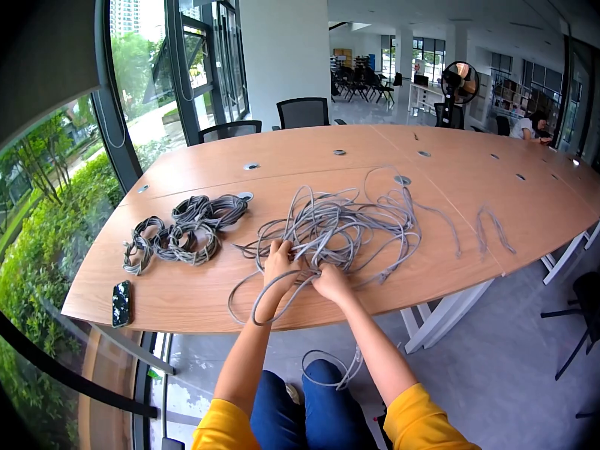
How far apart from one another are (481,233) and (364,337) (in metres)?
0.529

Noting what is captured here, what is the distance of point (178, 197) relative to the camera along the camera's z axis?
2.882 ft

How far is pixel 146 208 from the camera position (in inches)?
33.86

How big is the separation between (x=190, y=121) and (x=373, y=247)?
222.5cm

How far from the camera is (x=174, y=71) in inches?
69.25

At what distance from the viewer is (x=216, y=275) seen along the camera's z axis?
21.06 inches

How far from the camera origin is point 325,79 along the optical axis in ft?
6.278

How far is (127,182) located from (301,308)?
3.941 feet

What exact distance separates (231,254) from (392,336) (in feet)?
3.266

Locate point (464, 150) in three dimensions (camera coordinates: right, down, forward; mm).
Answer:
(999, -464, 1104)

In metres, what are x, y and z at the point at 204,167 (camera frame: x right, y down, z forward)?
(-0.461, -0.274, 1.027)

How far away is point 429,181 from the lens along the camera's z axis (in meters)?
0.797

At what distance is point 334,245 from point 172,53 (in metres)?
2.361

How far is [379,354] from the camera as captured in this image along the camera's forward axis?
11.72 inches

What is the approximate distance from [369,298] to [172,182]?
0.973 meters

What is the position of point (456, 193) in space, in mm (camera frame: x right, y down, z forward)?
(591, -121, 726)

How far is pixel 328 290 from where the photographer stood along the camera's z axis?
392 millimetres

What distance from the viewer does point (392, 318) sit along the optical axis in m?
1.070
